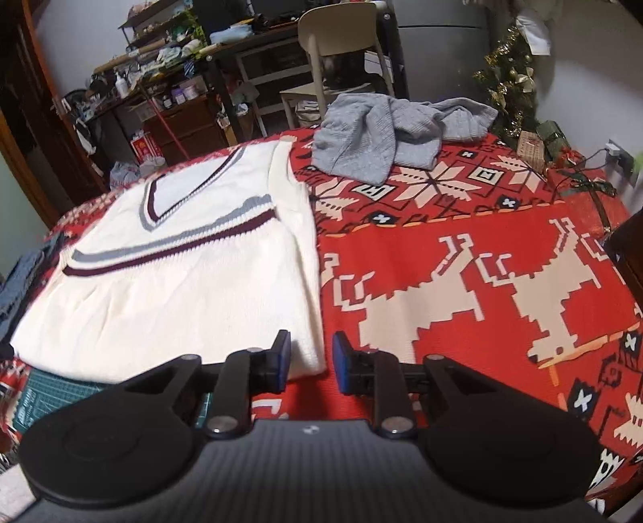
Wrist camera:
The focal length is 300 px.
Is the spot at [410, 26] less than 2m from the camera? Yes.
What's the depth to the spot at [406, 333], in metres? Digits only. 0.175
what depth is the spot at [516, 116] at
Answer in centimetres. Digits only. 100.4
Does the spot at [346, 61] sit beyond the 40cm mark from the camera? Yes.
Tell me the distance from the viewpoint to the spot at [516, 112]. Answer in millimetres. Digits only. 998
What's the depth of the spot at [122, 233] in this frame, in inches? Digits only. 14.7
